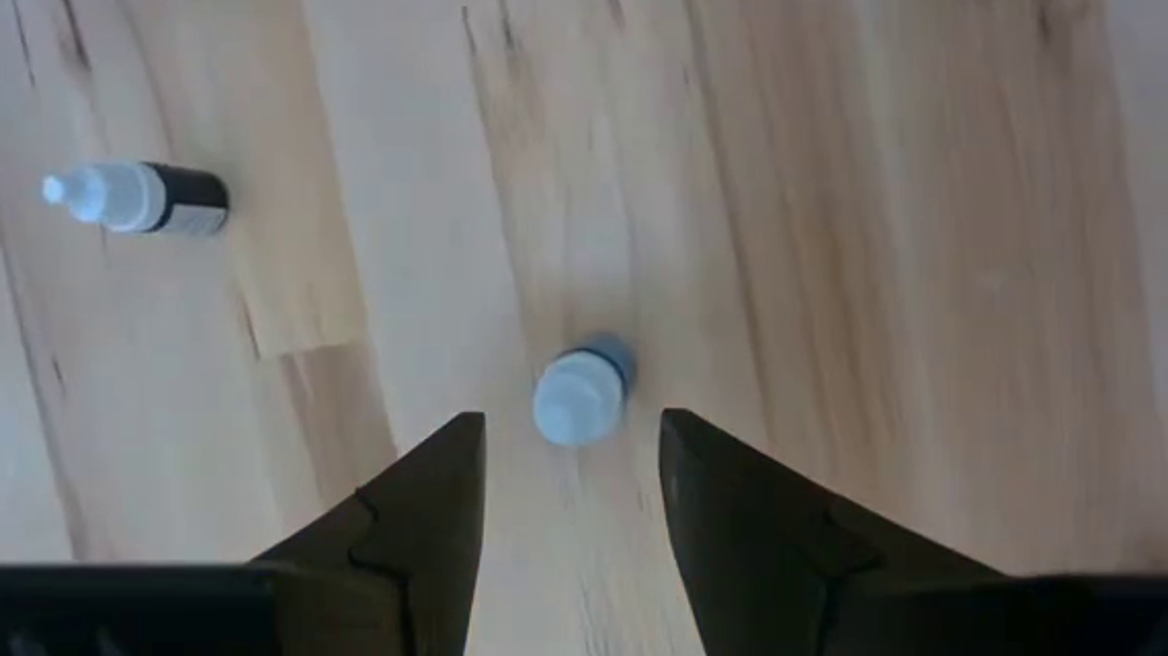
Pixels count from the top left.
[request] Who is nearer to the camera, the white cap or the dark-labelled dropper bottle?
[reply] That's the white cap.
[request] Jaw opening for the dark-labelled dropper bottle?
[reply] It measures about 18 millimetres.
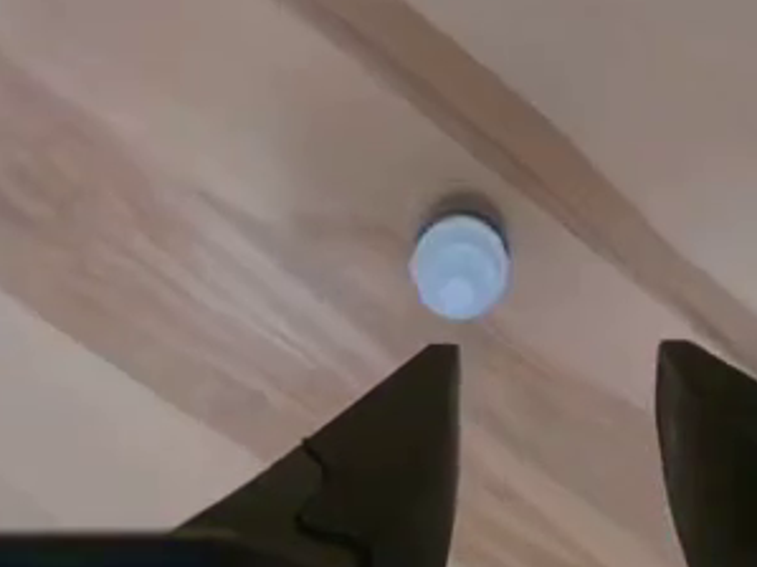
[request] Jaw opening for the white-capped food coloring bottle?
[reply] It measures about 19 millimetres.
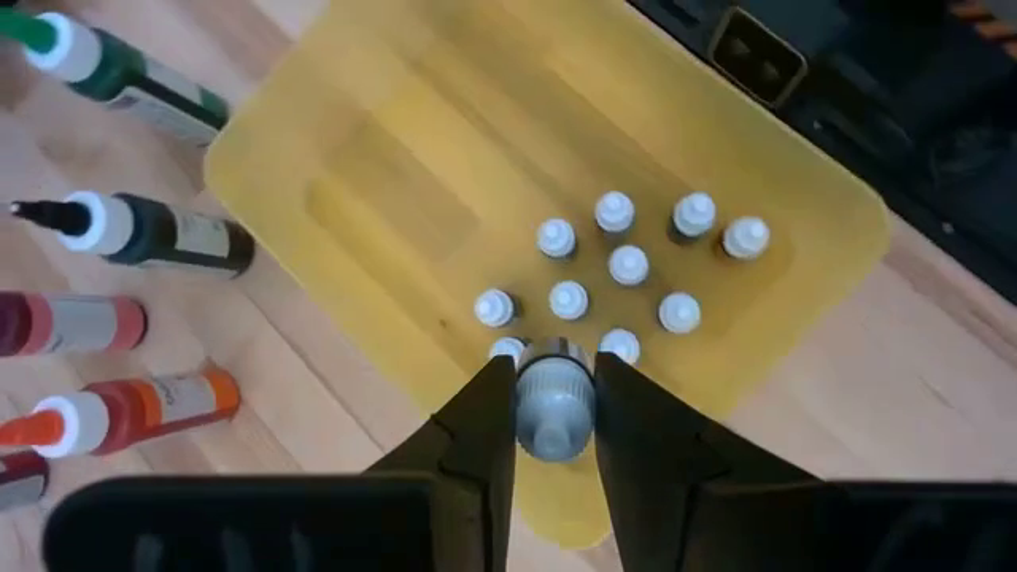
[request] Jaw opening for one of the white-capped bottles?
[reply] It measures about 18 millimetres.
